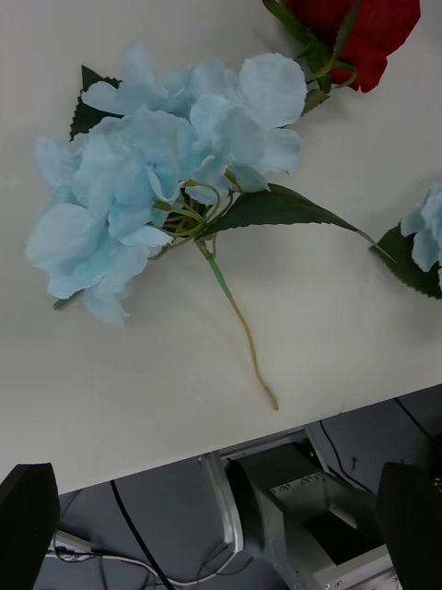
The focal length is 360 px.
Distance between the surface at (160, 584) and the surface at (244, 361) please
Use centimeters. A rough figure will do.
Approximately 179 centimeters.

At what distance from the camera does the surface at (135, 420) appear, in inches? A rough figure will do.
I'd estimate 13 inches.

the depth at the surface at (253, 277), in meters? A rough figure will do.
0.31 meters, roughly.

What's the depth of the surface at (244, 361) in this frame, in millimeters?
That's 336 millimeters.

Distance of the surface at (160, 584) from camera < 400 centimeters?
Yes.

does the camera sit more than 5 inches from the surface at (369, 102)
Yes.

